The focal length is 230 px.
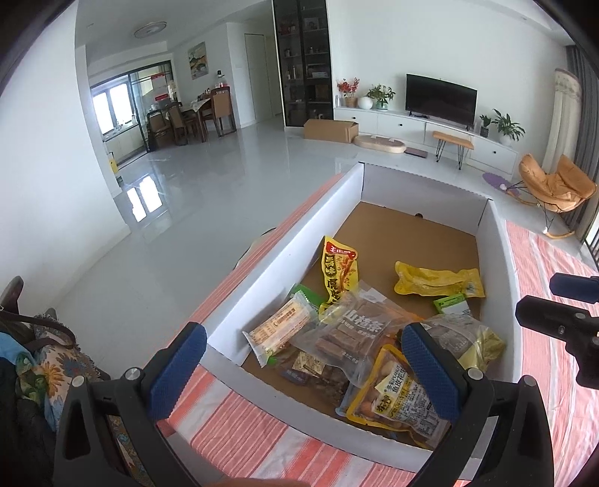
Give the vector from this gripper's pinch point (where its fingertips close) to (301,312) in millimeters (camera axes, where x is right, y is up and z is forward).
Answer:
(-1, -35, 137)

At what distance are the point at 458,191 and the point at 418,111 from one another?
2479 millimetres

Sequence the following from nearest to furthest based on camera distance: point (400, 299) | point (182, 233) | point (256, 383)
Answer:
point (256, 383), point (400, 299), point (182, 233)

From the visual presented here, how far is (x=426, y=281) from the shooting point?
0.965 feet

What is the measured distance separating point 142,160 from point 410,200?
4.30 m

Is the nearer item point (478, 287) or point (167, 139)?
point (478, 287)

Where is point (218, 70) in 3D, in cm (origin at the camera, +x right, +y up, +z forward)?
(-144.7, 315.6, 279.7)

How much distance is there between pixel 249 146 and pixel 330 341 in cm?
290.0

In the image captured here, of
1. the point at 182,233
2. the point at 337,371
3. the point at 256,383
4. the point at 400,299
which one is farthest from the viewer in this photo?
the point at 182,233

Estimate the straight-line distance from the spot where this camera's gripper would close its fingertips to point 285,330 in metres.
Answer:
0.12

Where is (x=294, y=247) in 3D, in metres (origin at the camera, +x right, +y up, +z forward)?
(-0.011, 0.009, 0.290)

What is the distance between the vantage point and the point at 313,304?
0.29m

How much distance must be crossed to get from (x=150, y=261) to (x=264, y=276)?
1461 millimetres

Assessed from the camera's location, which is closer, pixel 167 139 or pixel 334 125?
pixel 334 125

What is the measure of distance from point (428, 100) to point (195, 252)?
2.75m

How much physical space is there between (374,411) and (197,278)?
1222 mm

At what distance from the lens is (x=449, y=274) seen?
0.30m

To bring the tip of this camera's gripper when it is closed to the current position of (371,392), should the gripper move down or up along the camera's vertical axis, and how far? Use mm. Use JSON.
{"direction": "down", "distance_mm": 97}

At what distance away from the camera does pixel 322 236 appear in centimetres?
36.1

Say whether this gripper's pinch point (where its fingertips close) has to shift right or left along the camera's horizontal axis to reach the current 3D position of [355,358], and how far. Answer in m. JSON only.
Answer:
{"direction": "right", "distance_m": 0.054}

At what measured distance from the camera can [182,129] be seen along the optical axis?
10.750ft

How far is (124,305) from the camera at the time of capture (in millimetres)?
1070

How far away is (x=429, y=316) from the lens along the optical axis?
0.885 ft

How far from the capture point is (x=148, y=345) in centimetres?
90.9

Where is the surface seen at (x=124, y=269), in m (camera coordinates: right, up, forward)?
(-1.278, -0.114, 1.279)

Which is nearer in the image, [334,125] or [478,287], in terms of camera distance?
[478,287]

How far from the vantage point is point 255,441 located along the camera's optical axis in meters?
0.16
